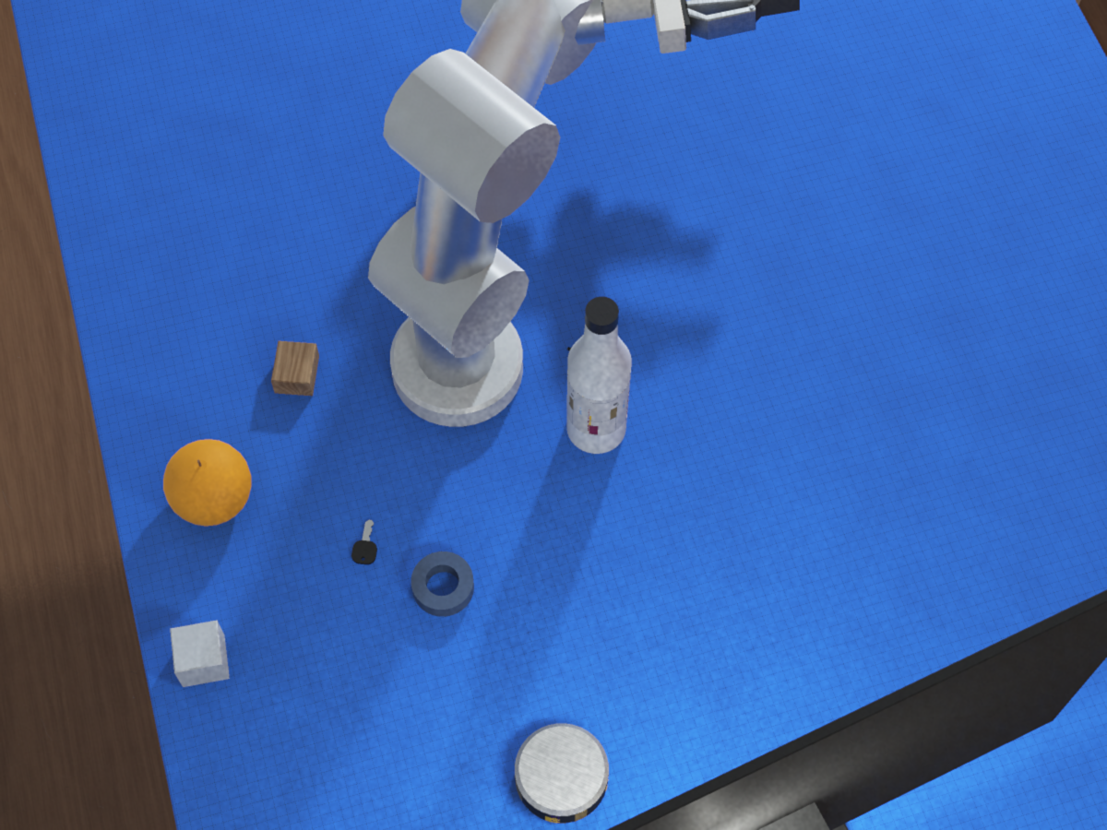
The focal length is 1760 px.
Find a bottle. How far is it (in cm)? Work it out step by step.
Pixel: (598, 381)
Endpoints: (567, 374), (630, 375)
Size in pixels = √((630 - 567)² + (375 - 374)²) = 63 px
True size ≈ 5.8 cm
Depth = focal length · true size / size in pixels = 1760 · 5.8 / 63 = 162.0 cm
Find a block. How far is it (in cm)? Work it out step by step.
Pixel: (295, 368)
Endpoints: (293, 394), (297, 342)
Size in pixels = √((297 - 293)² + (394 - 342)²) = 52 px
True size ≈ 5.4 cm
Depth = focal length · true size / size in pixels = 1760 · 5.4 / 52 = 182.8 cm
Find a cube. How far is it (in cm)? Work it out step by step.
Pixel: (199, 653)
Endpoints: (194, 625), (204, 683)
Size in pixels = √((204 - 194)² + (683 - 625)²) = 59 px
True size ≈ 5.6 cm
Depth = focal length · true size / size in pixels = 1760 · 5.6 / 59 = 167.1 cm
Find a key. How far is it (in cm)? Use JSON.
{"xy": [364, 547], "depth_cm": 171.1}
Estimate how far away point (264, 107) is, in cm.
195.4
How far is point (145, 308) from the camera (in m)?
1.837
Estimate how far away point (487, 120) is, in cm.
144.1
